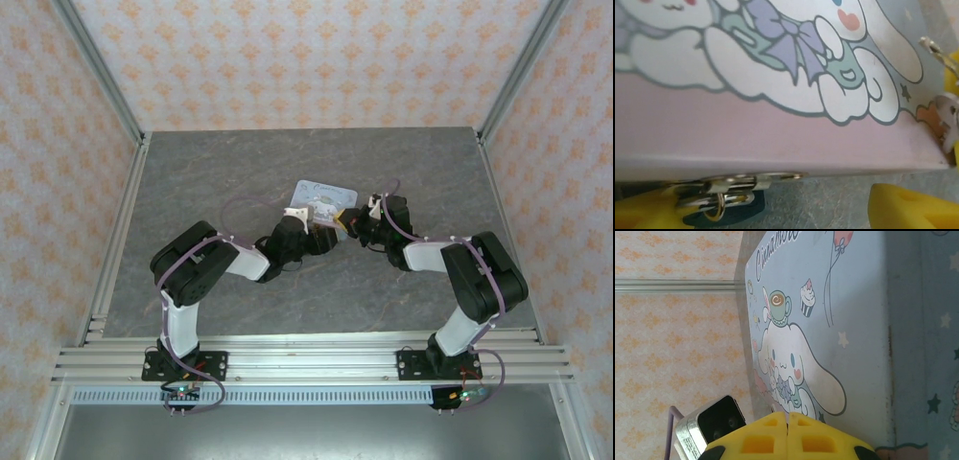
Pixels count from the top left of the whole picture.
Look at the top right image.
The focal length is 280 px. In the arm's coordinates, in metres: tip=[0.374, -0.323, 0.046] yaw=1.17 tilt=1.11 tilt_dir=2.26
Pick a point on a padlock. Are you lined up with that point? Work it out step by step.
Padlock: at (723, 200)
Going straight down, the gripper lands at: (782, 196)
Error right in the picture ~ -0.029 m
Error up in the picture ~ -0.004 m
Picture right, in the arm's axes = (cos(yaw), sin(yaw)) = (cos(1.17), sin(1.17)) = (0.390, 0.921)
Picture up, in the arm's axes = (-sin(yaw), cos(yaw)) = (-0.921, 0.390)
Move = error right * picture right + error up * picture up = -0.029 * (0.390, 0.921) + (-0.004) * (-0.921, 0.390) = (-0.008, -0.028) m
Goal = tip + move = (0.374, -0.323) + (-0.008, -0.028) = (0.366, -0.351) m
Length of the move = sqrt((-0.008)**2 + (-0.028)**2) = 0.029 m
Lined up (within 0.02 m)? 0.029 >= 0.02, so no
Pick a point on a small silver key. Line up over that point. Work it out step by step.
Small silver key: at (945, 116)
Going straight down, the gripper lands at: (782, 196)
Error right in the picture ~ 0.013 m
Error up in the picture ~ 0.018 m
Picture right, in the arm's axes = (cos(yaw), sin(yaw)) = (cos(1.17), sin(1.17)) = (0.390, 0.921)
Picture up, in the arm's axes = (-sin(yaw), cos(yaw)) = (-0.921, 0.390)
Move = error right * picture right + error up * picture up = 0.013 * (0.390, 0.921) + 0.018 * (-0.921, 0.390) = (-0.012, 0.019) m
Goal = tip + move = (0.374, -0.323) + (-0.012, 0.019) = (0.362, -0.304) m
Length of the move = sqrt((-0.012)**2 + 0.019**2) = 0.022 m
Lined up before moving (within 0.02 m)? 0.022 >= 0.02, so no
